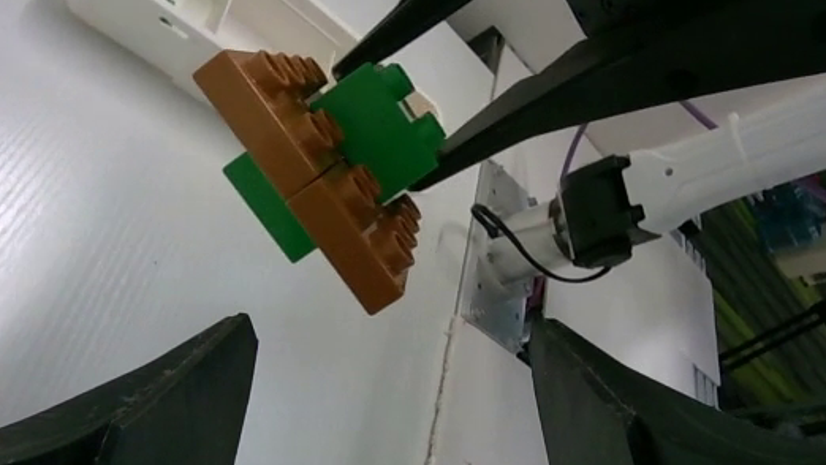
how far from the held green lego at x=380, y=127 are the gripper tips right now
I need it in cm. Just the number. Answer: 5.1
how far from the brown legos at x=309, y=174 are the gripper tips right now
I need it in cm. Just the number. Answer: 4.3
